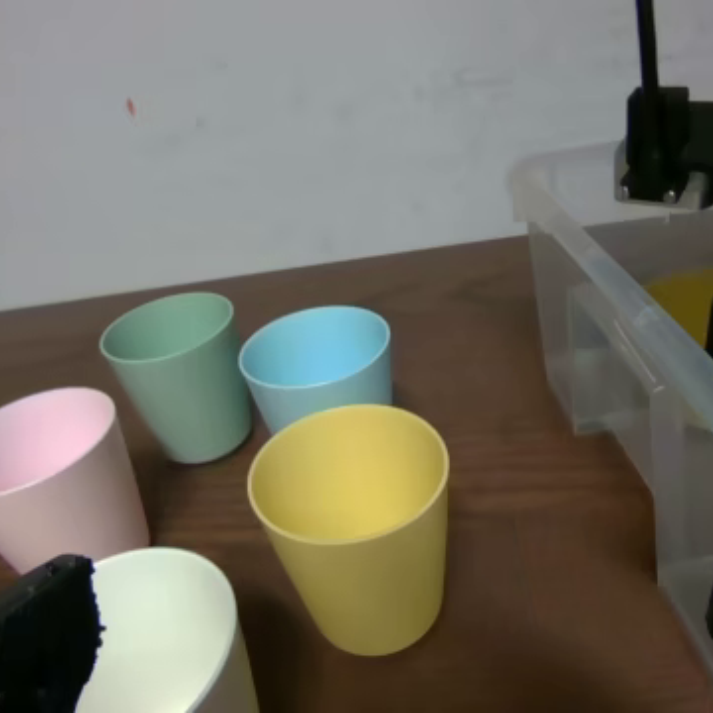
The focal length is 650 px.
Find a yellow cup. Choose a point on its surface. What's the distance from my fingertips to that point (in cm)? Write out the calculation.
Where the fingertips would meet: pixel (384, 585), depth: about 9.5 cm
Yellow cup: pixel (349, 474), depth: about 28.5 cm
Forward = object depth - fingertip depth = 28.5 - 9.5 = 19.0 cm
Right of the fingertips: about -1.7 cm
Down from the fingertips: about 1.8 cm
Total distance = sqrt(forward^2 + right^2 + down^2) = sqrt(19.0^2 + (-1.7)^2 + 1.8^2) = 19.2 cm
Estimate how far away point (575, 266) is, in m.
0.250
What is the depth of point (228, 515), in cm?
34.9
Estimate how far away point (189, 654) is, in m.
0.226
